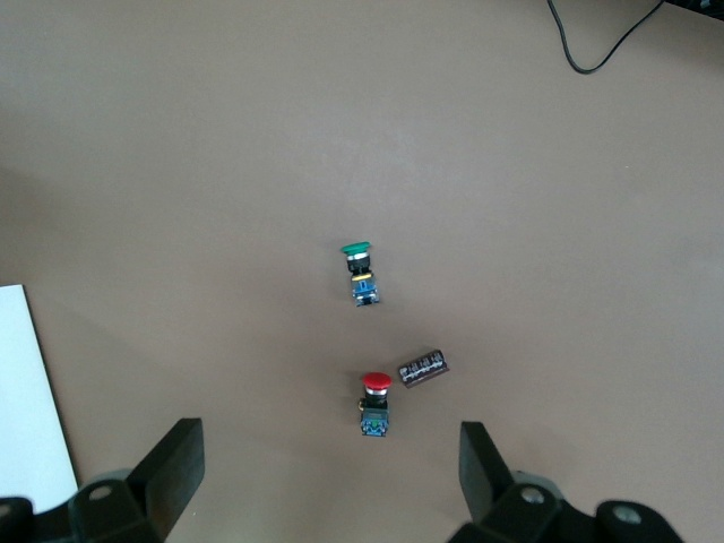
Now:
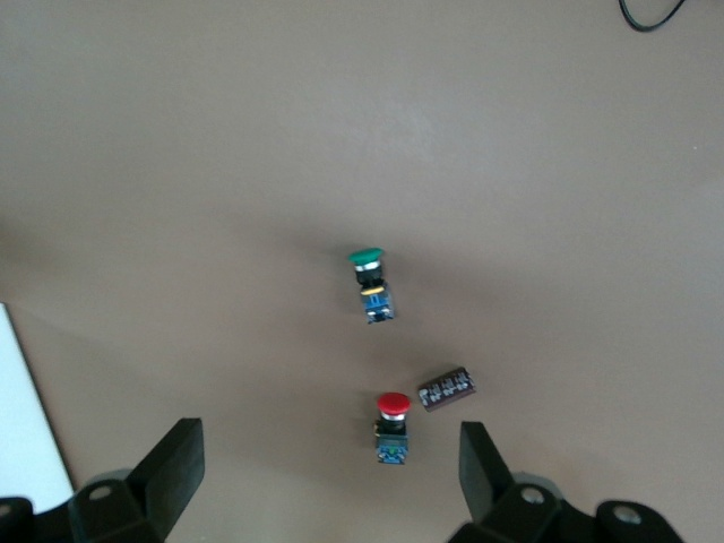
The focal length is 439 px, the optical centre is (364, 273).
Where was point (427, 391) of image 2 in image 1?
[406, 369]
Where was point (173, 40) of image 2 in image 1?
[198, 60]
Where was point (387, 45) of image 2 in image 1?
[379, 73]
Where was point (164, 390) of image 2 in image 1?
[167, 369]
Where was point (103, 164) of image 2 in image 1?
[127, 162]
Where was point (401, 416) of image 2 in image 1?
[383, 391]
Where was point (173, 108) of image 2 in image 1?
[194, 116]
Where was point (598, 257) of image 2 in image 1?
[552, 254]
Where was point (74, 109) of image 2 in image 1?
[105, 113]
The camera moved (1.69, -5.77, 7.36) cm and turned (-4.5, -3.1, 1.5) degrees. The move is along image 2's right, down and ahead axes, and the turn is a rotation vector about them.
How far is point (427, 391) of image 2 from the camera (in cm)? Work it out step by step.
Match in image 1: (406, 369)
Lens distortion: small
With the camera's turn undone = (406, 369) rotated by (4.5, 3.1, -1.5) degrees = (431, 333)
Parallax in y = 333 - 391 = -58 px
Pixels from centre = 333 - 273 = 60 px
Depth = (focal length · move down - pixels from centre · move ahead) / parallax = (439 · (-5.77) - 60 · 7.36) / (-58) = (-2533.03 - 441.6) / (-58) = -2974.63 / (-58) = 51.3 cm
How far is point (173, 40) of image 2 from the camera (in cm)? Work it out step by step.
Match in image 1: (198, 60)
Lens distortion: small
With the camera's turn undone = (198, 60) rotated by (4.5, 3.1, -1.5) degrees = (212, 25)
Parallax in x = 212 - 173 = 39 px
Pixels from centre = 212 - 364 = -152 px
Depth = (focal length · move right - pixels from centre · move ahead) / parallax = (439 · 1.69 - (-152) · 7.36) / 39 = (741.91 - (-1118.72)) / 39 = 1860.63 / 39 = 47.7 cm
